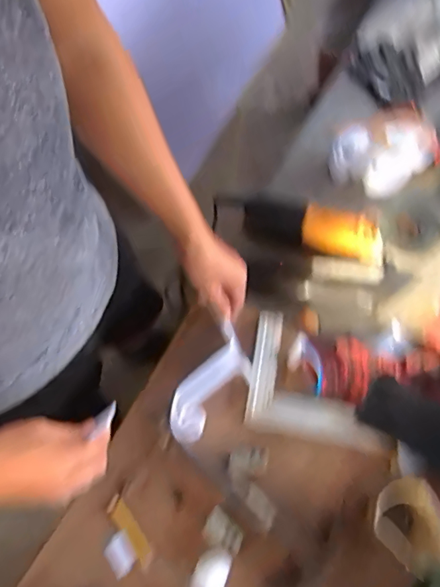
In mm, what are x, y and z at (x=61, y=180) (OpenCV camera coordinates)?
(-133, -95, 386)

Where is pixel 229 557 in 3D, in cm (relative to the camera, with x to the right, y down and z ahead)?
(1.2, 32.2, 56.1)

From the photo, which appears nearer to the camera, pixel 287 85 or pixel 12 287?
pixel 12 287

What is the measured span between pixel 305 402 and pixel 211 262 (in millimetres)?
232

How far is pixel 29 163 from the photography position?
0.343m

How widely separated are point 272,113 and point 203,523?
1487 mm

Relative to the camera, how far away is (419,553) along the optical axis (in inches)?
20.10

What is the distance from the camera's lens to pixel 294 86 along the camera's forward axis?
167.8cm

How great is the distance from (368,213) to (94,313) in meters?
0.409

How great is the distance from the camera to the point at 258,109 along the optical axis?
1.713 m

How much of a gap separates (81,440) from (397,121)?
0.593m

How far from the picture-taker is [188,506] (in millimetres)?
599

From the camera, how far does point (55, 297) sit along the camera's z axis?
0.430 metres

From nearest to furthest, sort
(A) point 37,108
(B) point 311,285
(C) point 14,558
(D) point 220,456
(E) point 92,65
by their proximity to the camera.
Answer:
(A) point 37,108 → (E) point 92,65 → (D) point 220,456 → (B) point 311,285 → (C) point 14,558

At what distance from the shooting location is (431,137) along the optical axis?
26.29 inches

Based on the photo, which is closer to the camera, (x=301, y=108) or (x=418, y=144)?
(x=418, y=144)

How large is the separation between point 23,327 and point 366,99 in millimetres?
696

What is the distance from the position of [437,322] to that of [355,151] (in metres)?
0.301

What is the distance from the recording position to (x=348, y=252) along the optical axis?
2.236 feet

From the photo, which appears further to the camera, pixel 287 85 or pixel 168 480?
pixel 287 85

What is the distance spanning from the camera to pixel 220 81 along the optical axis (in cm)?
163.8

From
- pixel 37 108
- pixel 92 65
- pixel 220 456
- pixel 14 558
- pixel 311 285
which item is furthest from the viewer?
pixel 14 558

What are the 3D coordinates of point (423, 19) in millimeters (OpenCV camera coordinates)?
(381, -512, 861)
